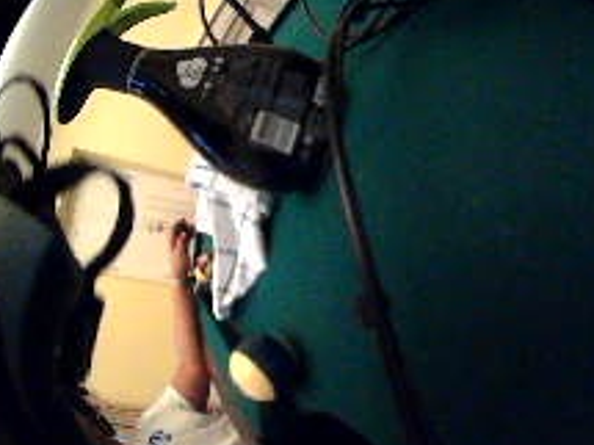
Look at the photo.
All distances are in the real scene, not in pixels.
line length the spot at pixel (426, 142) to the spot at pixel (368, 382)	14 cm.
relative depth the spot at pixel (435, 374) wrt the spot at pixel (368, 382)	-3 cm.
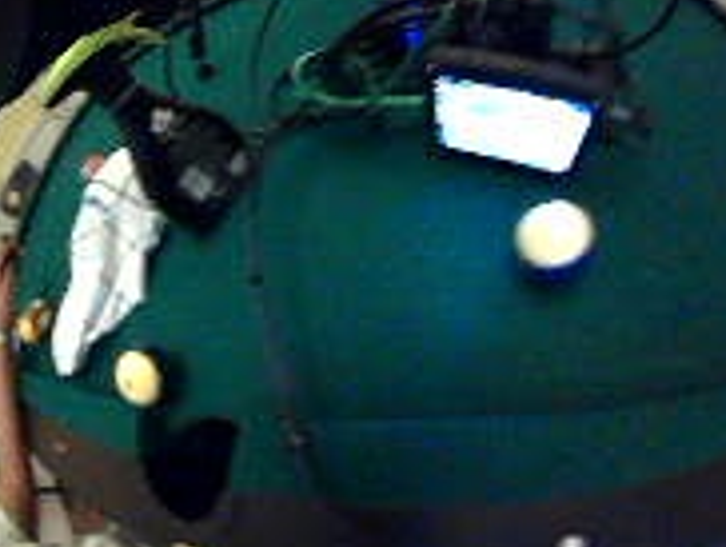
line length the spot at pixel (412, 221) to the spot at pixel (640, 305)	19 cm.
